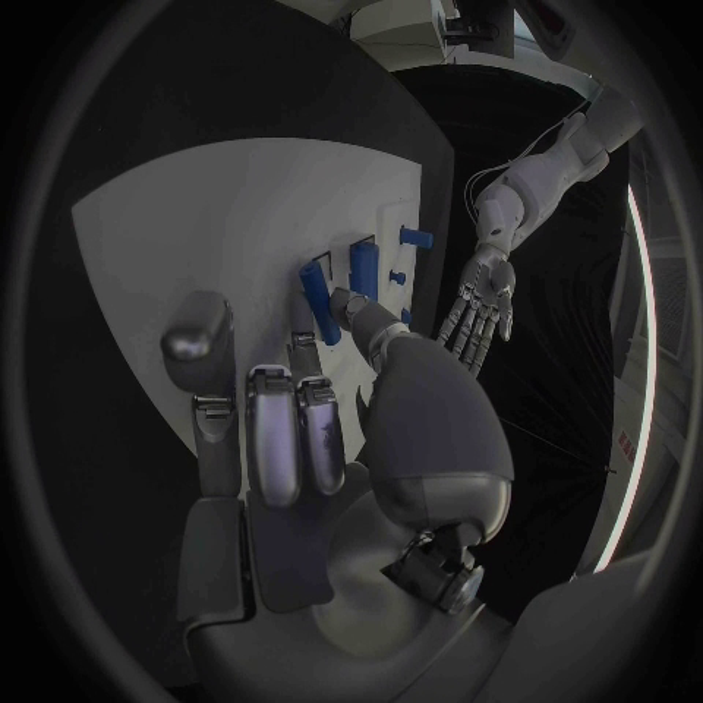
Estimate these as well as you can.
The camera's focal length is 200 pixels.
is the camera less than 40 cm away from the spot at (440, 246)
No

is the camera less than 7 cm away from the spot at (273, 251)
No

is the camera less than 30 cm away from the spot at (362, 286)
Yes

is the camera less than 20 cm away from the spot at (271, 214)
Yes

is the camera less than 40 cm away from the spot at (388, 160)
Yes

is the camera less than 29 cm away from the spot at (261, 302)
Yes

